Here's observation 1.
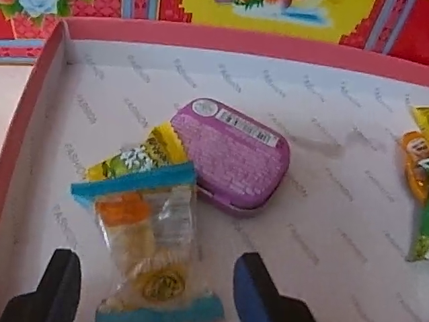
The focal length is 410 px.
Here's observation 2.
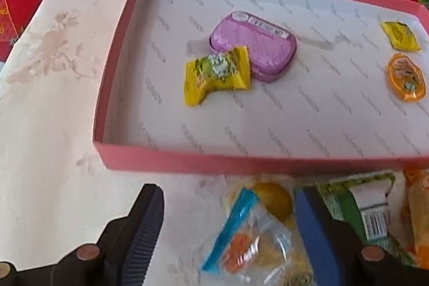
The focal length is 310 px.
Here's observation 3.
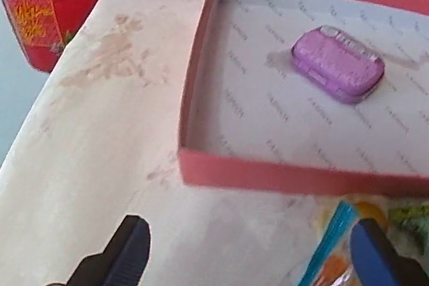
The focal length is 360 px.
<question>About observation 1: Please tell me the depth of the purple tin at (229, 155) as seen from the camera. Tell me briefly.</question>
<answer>Close to 17.9cm.</answer>
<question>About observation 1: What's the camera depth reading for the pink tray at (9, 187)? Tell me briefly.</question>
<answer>I'd estimate 16.0cm.</answer>
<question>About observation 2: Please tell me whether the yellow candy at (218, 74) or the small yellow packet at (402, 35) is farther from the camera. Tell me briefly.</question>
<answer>The small yellow packet, I'd say.</answer>
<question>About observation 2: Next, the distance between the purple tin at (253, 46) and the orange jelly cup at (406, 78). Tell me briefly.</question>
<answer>Best guess: 12.4cm.</answer>
